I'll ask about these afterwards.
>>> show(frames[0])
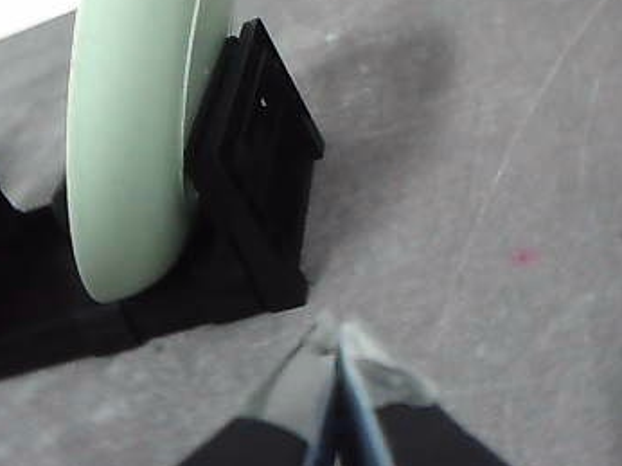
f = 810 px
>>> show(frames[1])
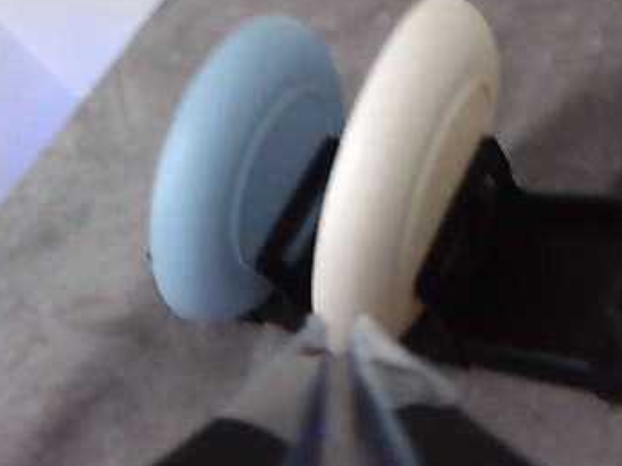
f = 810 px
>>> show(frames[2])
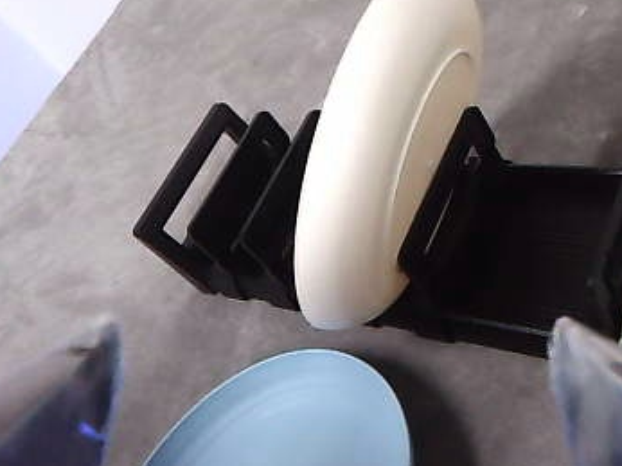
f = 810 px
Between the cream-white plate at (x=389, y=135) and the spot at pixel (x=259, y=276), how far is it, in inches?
About 8.7 in apart.
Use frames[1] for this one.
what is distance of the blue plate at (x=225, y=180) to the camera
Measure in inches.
It's 17.6 in away.
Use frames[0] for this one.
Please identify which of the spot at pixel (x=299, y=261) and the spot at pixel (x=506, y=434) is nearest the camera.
The nearer one is the spot at pixel (x=506, y=434).
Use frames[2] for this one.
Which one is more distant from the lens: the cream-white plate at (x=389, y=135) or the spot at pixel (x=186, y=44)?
The spot at pixel (x=186, y=44) is the more distant one.
